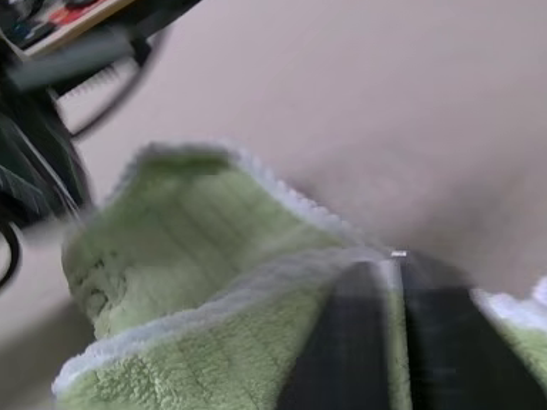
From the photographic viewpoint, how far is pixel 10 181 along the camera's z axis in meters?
0.177

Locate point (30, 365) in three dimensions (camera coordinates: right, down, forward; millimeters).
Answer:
(-122, 81, 292)

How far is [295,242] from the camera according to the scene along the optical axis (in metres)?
0.244

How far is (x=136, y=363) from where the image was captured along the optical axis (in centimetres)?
15.6

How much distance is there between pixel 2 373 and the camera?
0.982ft

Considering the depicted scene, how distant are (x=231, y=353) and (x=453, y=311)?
9.9 cm

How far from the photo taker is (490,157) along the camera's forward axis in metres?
0.247

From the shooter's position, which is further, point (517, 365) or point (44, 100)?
point (44, 100)

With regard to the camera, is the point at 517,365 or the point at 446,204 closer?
the point at 517,365

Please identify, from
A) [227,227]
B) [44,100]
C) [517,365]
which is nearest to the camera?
[517,365]

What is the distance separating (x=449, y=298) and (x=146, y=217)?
0.719 ft

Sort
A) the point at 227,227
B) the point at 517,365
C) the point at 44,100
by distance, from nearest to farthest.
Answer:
the point at 517,365
the point at 44,100
the point at 227,227

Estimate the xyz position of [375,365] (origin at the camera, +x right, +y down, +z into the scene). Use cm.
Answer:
(1.2, 1.9, 6.6)

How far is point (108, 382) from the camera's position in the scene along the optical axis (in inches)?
6.01

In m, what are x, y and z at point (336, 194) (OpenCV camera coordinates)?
(0.032, -0.005, 0.278)

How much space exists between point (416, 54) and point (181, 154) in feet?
0.560

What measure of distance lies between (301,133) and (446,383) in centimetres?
29.1

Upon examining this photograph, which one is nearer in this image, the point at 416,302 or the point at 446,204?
the point at 416,302

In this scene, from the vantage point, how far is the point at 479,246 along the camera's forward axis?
21.0 centimetres

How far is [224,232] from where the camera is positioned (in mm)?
264

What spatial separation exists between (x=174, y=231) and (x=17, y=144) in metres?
0.101

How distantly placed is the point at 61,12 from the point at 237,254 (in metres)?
1.275

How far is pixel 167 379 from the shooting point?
6.04 inches
